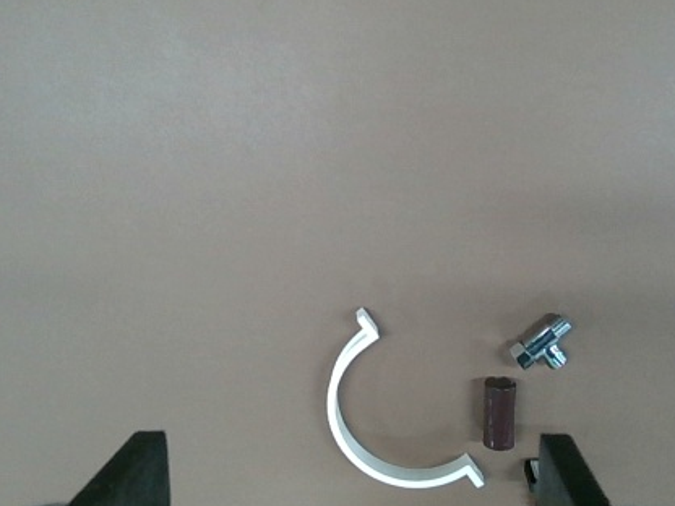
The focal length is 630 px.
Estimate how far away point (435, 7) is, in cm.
54.7
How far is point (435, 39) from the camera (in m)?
0.550
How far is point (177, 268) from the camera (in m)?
0.580
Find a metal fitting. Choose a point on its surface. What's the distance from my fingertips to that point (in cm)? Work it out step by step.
Where the fingertips would meet: at (353, 470), depth: about 16.4 cm
Metal fitting: at (541, 346), depth: about 57.1 cm
Forward = object depth - fingertip depth = 57.1 - 16.4 = 40.7 cm
Right of the fingertips: about 14.5 cm
Down from the fingertips: about 4.1 cm
Distance = sqrt(forward^2 + right^2 + down^2) = sqrt(40.7^2 + 14.5^2 + 4.1^2) = 43.4 cm
